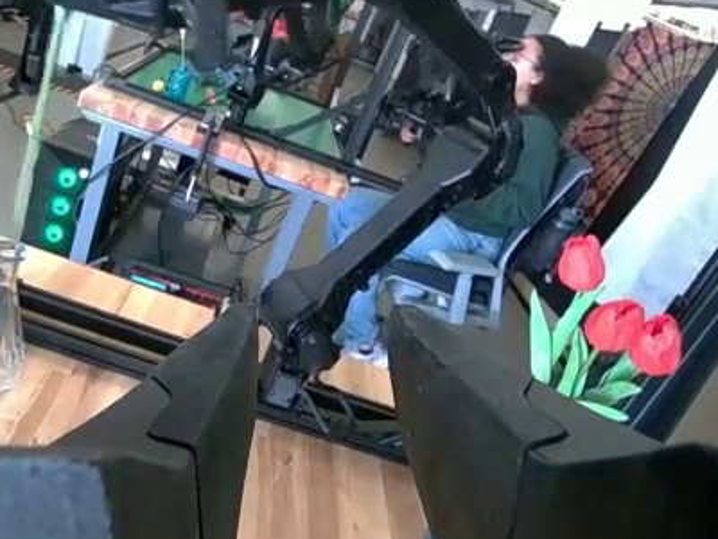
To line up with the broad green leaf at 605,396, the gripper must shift right.
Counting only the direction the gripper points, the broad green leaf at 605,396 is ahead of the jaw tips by 27.3 cm.
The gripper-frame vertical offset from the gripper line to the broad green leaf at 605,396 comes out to 20.9 cm down.
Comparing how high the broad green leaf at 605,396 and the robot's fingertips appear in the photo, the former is lower.
